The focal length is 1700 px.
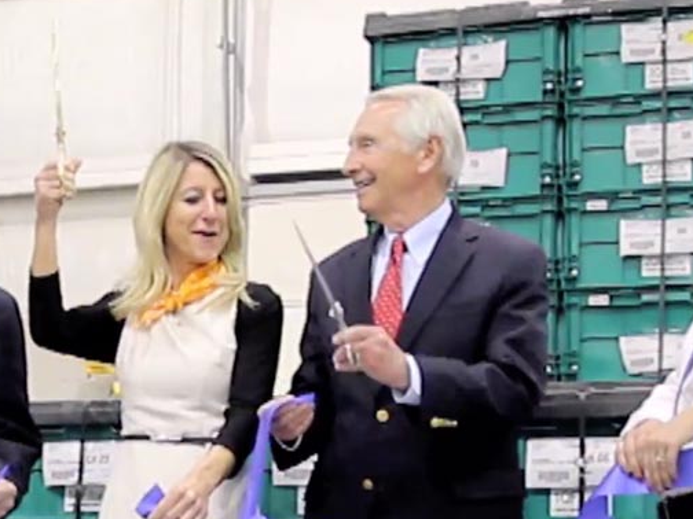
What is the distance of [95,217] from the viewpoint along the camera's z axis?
20.0 ft

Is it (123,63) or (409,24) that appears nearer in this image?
(409,24)

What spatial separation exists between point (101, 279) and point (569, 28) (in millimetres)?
2568

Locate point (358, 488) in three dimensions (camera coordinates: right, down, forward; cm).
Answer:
(2, 39, 293)

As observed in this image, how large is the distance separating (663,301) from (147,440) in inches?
51.5

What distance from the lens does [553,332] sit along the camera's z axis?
155 inches

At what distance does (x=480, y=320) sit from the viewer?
2953mm

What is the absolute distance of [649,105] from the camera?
12.8 feet

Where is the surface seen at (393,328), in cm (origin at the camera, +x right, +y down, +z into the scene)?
(8, 12, 299)

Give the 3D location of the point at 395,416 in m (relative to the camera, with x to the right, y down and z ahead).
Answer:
(0.08, 0.27, 2.93)

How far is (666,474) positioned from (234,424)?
2.62ft

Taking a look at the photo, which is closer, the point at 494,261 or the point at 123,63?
the point at 494,261

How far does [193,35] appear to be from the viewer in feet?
19.8

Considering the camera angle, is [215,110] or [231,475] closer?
[231,475]

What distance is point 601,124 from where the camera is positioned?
155 inches

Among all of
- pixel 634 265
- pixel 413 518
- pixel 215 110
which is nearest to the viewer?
pixel 413 518

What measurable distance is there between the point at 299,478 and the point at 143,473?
842 mm

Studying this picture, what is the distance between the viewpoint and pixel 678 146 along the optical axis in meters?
3.88

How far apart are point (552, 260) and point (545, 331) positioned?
3.26ft

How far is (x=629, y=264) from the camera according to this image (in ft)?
12.8

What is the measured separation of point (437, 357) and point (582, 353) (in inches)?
42.9

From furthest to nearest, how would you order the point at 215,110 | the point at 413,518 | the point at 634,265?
the point at 215,110
the point at 634,265
the point at 413,518

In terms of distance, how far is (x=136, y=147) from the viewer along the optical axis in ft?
20.0
